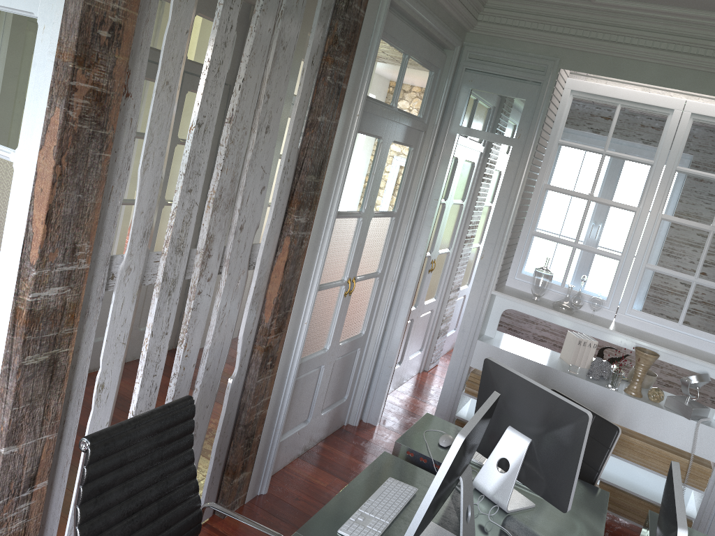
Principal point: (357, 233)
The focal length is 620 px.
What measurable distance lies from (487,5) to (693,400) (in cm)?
273

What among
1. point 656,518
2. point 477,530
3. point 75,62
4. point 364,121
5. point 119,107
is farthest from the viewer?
point 364,121

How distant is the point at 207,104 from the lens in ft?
6.92

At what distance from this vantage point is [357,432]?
13.9 feet

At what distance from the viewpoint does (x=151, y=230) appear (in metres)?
2.05

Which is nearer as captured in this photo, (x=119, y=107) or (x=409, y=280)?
(x=119, y=107)

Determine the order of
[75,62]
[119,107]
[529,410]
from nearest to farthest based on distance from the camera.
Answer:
[75,62] → [119,107] → [529,410]

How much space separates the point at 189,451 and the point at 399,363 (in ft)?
10.8

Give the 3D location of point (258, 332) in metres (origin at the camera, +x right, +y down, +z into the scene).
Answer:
(-0.46, 0.46, 2.89)

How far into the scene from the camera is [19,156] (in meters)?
2.06

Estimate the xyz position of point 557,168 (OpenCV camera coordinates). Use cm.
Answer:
(135, -44, 418)

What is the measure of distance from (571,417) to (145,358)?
1539mm

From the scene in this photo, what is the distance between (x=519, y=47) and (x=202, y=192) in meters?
2.44

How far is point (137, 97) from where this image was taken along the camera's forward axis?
183cm

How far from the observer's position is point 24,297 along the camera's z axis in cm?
166

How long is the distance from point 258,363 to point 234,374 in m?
0.13

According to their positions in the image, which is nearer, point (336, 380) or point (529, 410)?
point (529, 410)

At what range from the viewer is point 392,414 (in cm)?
468

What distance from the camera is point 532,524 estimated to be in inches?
89.9

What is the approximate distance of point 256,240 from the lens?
5.26 m

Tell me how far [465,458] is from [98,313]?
1213 mm

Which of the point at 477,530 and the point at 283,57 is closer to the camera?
the point at 477,530

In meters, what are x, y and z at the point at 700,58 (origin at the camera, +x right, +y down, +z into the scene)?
(1.90, -0.97, 3.42)
